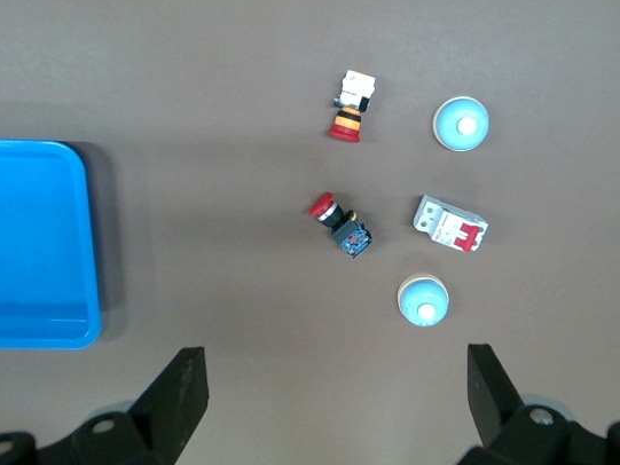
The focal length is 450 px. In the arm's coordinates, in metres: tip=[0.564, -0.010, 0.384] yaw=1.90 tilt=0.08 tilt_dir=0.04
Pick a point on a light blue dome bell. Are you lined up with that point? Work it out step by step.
Light blue dome bell: pixel (461, 121)
Going straight down, the gripper lands at: (360, 180)
Offset right in the image ≈ 0.113 m
Offset up in the image ≈ 0.071 m
Image right, in the arm's axes = (cos(yaw), sin(yaw)) = (cos(1.90), sin(1.90)) = (-0.323, 0.946)
Image up, in the arm's axes = (-sin(yaw), cos(yaw)) = (-0.946, -0.323)
Move = offset right * image right + offset up * image up = 0.113 * (-0.323, 0.946) + 0.071 * (-0.946, -0.323) = (-0.104, 0.084) m
Goal = tip + move = (0.564, -0.010) + (-0.104, 0.084) = (0.460, 0.074) m
Length of the move = sqrt((-0.104)^2 + 0.084^2) = 0.134 m
Lined up (within 0.02 m)? 0.134 >= 0.02, so no
